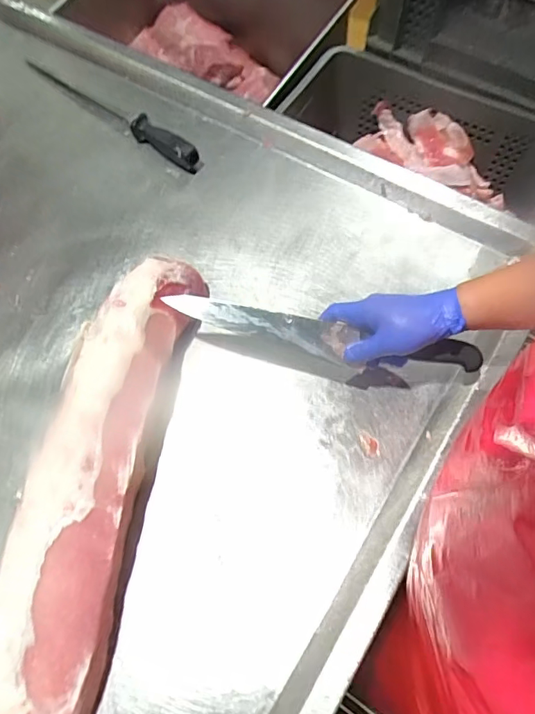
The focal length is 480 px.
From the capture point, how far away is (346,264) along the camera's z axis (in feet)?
2.198

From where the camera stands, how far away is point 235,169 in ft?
2.423

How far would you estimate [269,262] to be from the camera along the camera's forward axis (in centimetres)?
68.2

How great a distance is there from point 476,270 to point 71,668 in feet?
2.159

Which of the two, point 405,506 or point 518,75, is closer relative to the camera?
point 405,506

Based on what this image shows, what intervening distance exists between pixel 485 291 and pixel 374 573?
308 mm

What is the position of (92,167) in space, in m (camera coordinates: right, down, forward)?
(-0.271, -0.291, 0.747)

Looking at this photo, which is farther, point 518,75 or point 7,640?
point 518,75

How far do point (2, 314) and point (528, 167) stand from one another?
992mm

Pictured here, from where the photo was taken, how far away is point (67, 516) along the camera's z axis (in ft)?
1.610

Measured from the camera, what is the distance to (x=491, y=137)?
950mm

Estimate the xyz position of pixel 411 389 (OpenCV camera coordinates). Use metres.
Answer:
(0.179, 0.040, 0.600)

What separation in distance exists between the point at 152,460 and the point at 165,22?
130.2cm

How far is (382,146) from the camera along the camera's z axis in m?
1.027

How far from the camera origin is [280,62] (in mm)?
1506

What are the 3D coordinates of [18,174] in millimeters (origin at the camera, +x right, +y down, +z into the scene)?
(-391, -287, 761)

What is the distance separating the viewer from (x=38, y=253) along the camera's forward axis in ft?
2.296

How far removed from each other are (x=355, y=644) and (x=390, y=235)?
50.5cm

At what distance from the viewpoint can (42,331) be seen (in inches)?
25.80

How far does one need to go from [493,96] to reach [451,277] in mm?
490

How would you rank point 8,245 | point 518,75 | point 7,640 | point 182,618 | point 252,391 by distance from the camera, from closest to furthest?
point 7,640 → point 182,618 → point 252,391 → point 8,245 → point 518,75

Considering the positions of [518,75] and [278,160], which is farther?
[518,75]

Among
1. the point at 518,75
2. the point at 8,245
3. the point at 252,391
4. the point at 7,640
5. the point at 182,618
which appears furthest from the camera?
the point at 518,75
